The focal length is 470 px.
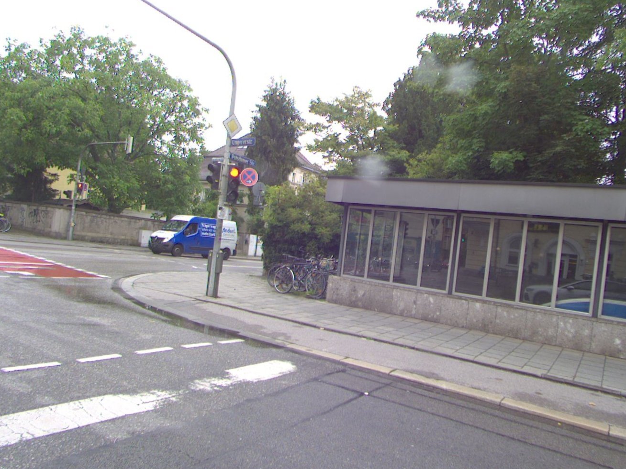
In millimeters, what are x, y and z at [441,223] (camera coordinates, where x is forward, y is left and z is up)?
(14451, -3998, 314)

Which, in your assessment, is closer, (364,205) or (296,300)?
(296,300)

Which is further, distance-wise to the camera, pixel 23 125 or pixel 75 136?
pixel 75 136

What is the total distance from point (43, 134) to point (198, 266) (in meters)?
13.6

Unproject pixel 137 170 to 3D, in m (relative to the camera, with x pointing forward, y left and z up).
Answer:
(32.36, 11.66, 4.08)

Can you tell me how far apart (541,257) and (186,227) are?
21.6 meters

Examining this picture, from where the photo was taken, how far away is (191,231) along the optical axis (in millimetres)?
27520

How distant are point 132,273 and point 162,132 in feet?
63.9

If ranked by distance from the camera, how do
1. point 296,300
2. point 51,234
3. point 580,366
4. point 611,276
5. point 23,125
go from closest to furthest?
point 580,366, point 611,276, point 296,300, point 23,125, point 51,234

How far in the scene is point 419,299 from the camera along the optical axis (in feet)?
34.8

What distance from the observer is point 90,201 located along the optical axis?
3039 cm

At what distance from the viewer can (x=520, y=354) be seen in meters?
7.91

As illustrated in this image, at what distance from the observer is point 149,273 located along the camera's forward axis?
51.5ft

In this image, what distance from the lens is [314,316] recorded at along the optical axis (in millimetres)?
9833

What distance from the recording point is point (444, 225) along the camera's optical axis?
14.4m

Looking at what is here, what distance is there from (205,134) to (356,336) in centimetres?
2892

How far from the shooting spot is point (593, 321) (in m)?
8.60

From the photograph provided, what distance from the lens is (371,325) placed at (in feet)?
30.5

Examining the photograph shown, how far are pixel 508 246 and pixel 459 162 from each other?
3.16 m

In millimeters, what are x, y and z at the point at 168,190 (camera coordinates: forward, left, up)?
(32579, 9672, 2845)

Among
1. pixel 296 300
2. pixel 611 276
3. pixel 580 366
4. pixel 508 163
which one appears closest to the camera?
pixel 580 366

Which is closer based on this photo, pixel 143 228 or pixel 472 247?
pixel 472 247

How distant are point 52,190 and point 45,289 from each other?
25794 millimetres
